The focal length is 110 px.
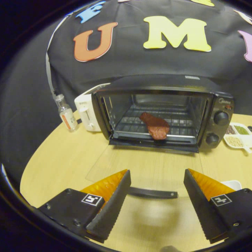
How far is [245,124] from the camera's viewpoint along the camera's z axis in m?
0.283

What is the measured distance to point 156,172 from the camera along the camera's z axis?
0.243 m

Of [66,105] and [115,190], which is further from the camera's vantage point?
[66,105]

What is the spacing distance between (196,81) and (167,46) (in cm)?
35.3

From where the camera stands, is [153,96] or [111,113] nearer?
[111,113]

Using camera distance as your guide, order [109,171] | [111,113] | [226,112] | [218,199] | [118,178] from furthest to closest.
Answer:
[111,113], [109,171], [226,112], [118,178], [218,199]

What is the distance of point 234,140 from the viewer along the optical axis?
23.3cm

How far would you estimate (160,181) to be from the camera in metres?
0.218

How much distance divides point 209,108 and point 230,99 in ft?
0.179

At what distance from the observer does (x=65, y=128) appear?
0.534 metres

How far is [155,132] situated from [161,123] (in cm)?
4.3

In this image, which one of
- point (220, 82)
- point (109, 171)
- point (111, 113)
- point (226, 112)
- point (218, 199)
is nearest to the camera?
point (218, 199)

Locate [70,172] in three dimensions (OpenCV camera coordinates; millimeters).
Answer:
(-181, 153, 284)

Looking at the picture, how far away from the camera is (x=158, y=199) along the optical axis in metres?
0.179

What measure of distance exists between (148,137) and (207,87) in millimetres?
217

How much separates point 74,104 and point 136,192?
29.08 inches

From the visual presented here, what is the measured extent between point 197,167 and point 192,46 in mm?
609

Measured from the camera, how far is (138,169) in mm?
264

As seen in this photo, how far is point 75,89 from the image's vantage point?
66.5cm

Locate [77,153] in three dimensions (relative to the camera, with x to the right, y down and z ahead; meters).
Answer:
(-0.177, 0.104, 0.356)

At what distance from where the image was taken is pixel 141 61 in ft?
1.571

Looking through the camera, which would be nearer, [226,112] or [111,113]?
[226,112]

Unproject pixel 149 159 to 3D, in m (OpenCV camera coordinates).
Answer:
(0.060, 0.102, 0.286)
